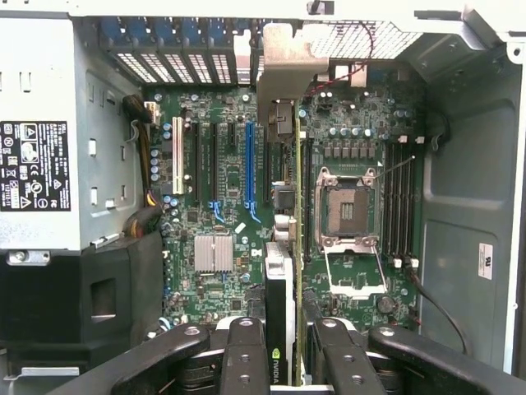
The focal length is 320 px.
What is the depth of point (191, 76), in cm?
33.4
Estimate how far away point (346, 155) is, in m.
0.38
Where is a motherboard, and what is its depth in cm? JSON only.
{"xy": [214, 214], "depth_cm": 38.0}
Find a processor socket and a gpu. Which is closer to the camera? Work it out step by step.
Processor socket: at (345, 211), depth ≈ 38.3 cm
Gpu: at (280, 288), depth ≈ 12.5 cm
Depths: 12.5 < 38.3
Closer to the camera: gpu
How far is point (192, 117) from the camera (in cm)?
37.2
